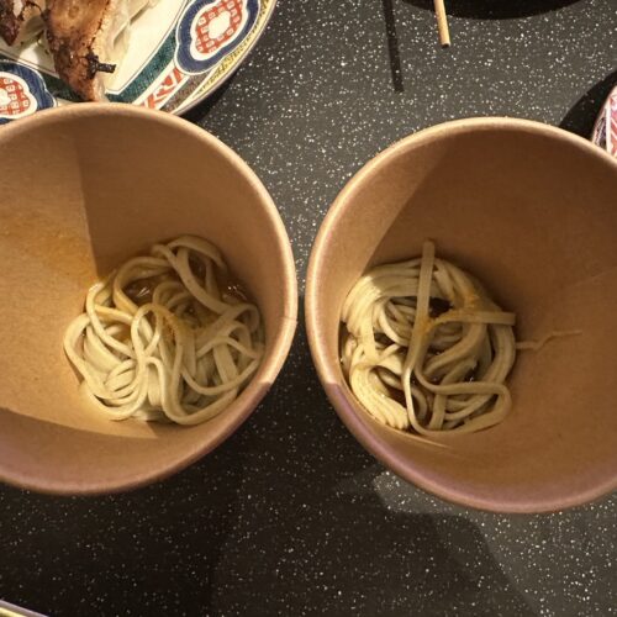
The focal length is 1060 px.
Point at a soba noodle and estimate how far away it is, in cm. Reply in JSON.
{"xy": [165, 337], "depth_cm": 33.9}
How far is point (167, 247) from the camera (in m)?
0.339
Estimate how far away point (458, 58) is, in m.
0.384
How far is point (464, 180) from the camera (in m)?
0.306
